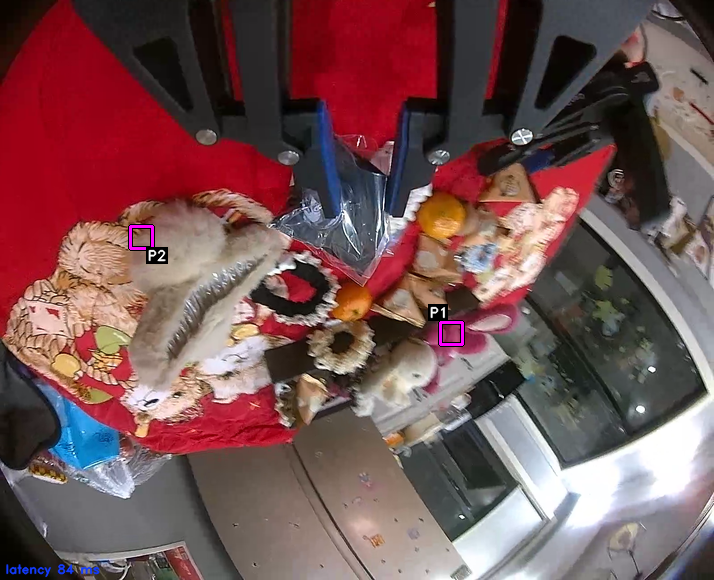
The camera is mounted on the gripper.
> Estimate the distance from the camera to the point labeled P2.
9.8 centimeters
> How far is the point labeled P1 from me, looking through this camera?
37.6 centimeters
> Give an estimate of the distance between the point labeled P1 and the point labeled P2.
37.4 centimeters
